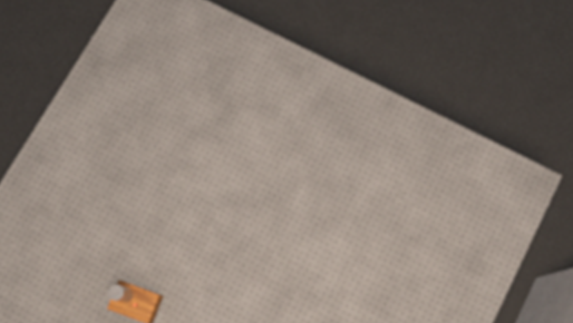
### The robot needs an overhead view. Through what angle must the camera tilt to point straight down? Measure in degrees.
14

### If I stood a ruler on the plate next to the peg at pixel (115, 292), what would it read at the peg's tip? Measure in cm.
6.2

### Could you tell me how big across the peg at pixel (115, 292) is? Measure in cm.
2.4

